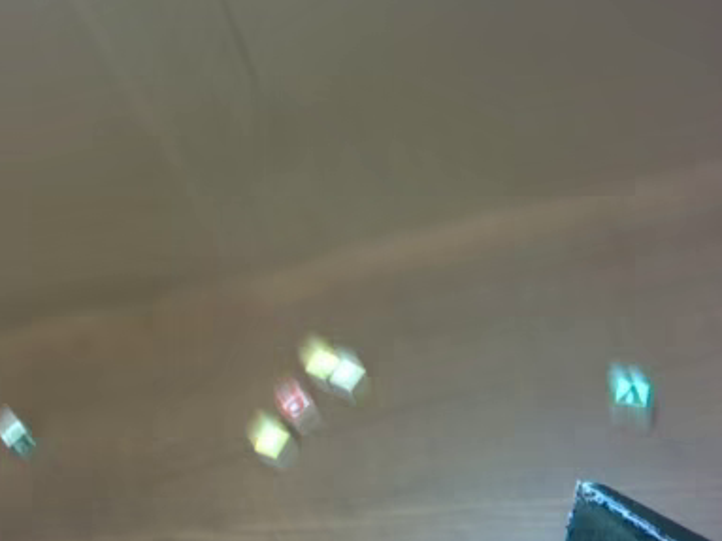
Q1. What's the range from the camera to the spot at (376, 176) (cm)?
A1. around 76.3 cm

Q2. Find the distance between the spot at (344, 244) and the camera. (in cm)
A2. around 83.2 cm

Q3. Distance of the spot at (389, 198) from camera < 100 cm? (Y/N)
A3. Y

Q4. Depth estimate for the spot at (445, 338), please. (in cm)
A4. around 68.0 cm

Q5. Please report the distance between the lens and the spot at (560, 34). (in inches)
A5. around 25.8 in

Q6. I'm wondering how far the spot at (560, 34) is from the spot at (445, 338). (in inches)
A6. around 12.9 in

